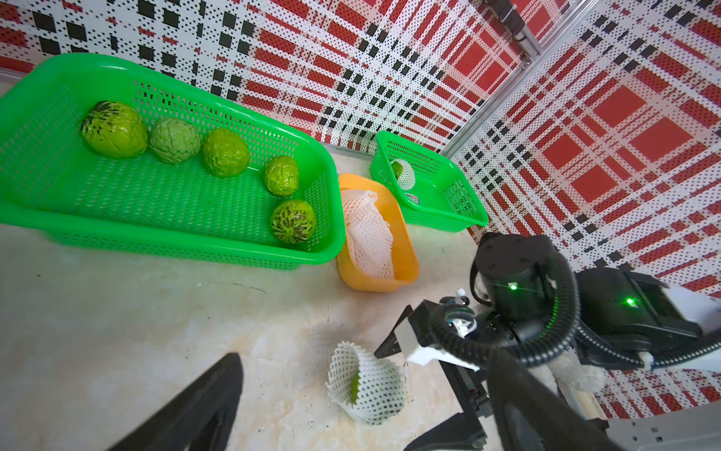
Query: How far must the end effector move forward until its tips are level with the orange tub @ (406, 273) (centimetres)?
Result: About 35.2 centimeters.
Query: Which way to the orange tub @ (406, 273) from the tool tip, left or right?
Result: Confirmed: right.
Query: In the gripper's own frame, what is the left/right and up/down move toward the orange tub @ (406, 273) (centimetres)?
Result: Move the gripper 8.5 centimeters right and 22.9 centimeters down.
